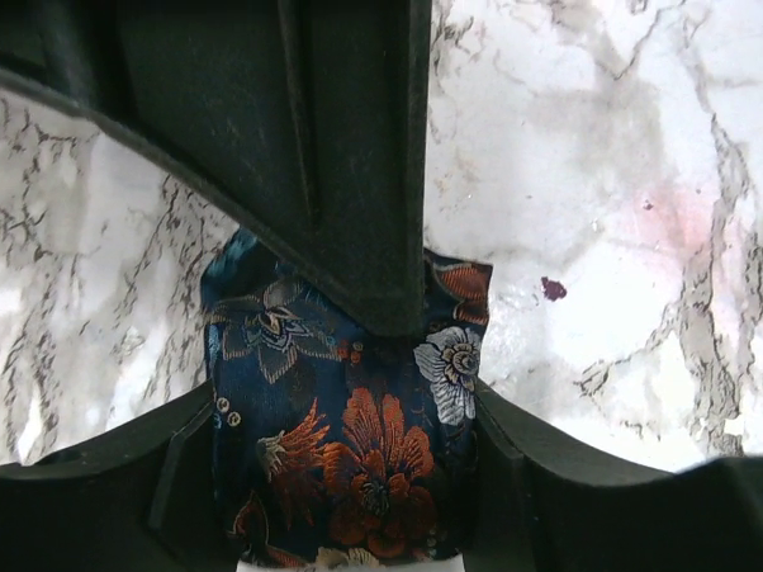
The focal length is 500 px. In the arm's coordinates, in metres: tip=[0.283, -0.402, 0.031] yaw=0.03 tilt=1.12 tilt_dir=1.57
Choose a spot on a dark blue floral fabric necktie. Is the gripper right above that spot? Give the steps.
Dark blue floral fabric necktie: pixel (345, 440)
Going straight down, the gripper lands at: (351, 373)
Offset right in the picture ≈ -0.002 m
Offset up in the picture ≈ -0.019 m
Picture right, in the arm's axes = (cos(yaw), sin(yaw)) = (cos(0.03), sin(0.03)) = (1.000, 0.030)
Picture up, in the arm's axes = (-sin(yaw), cos(yaw)) = (-0.030, 1.000)
Move = offset right × picture right + offset up × picture up = -0.002 × (1.000, 0.030) + (-0.019) × (-0.030, 1.000) = (-0.001, -0.019) m
Target = tip + move = (0.283, -0.402) + (-0.001, -0.019) = (0.282, -0.421) m
Length of the move = √((-0.001)² + (-0.019)²) = 0.019 m
Lined up (within 0.02 m)? 0.019 < 0.02, so yes
